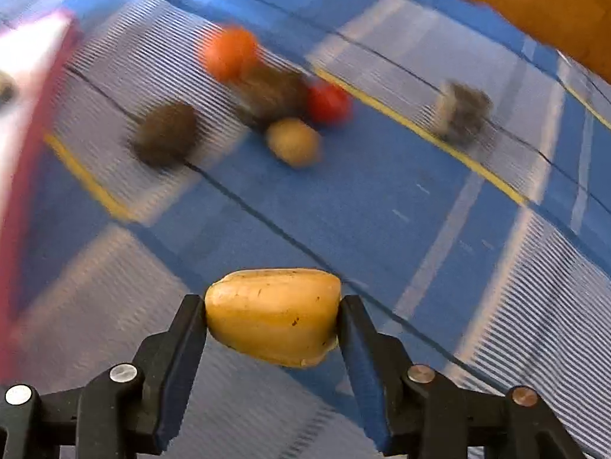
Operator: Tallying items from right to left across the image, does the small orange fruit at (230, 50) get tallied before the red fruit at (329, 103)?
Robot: no
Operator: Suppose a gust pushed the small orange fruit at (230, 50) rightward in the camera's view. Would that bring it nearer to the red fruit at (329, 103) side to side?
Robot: yes
